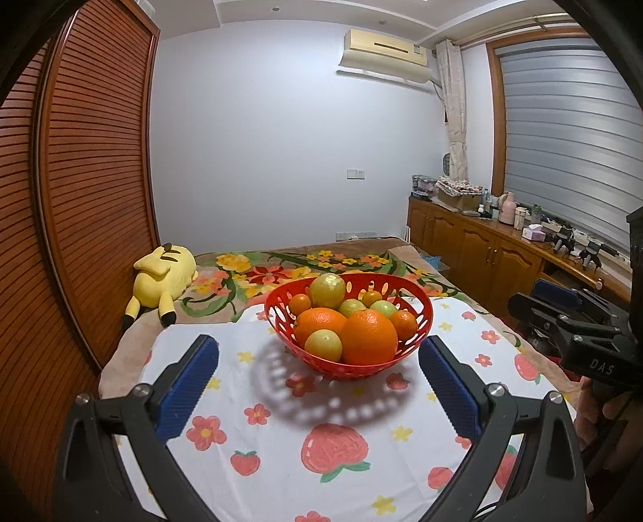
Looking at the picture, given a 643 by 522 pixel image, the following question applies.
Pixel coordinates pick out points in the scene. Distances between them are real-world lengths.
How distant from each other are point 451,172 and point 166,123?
260.3 centimetres

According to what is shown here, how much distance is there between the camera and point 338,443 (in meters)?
0.240

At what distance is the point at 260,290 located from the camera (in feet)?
3.685

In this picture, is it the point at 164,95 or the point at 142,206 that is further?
the point at 164,95

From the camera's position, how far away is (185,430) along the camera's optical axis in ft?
0.759

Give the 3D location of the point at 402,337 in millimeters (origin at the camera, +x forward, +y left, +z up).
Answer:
(325, -118, -100)

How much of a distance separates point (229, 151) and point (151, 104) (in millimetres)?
950

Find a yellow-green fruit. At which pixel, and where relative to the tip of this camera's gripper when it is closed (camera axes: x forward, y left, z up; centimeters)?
[326,289], offset (26.6, -1.2, -0.3)

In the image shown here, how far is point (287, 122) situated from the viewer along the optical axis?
6.046 feet

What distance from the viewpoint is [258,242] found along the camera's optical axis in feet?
7.339

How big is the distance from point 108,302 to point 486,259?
81.44 inches

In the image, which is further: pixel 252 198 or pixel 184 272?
pixel 252 198

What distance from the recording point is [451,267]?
1.822 m

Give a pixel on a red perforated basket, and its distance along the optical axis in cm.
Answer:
[423,311], 35.0 cm

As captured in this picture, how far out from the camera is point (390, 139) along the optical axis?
6.807 ft

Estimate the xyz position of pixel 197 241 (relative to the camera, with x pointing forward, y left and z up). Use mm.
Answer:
(2098, 1135, 231)

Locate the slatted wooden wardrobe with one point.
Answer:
[80, 201]

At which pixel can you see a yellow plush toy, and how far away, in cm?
(161, 277), 83.9 cm

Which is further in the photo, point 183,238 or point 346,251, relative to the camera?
point 183,238

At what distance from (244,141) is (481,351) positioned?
2.124 meters

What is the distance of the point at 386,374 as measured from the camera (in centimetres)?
34.7
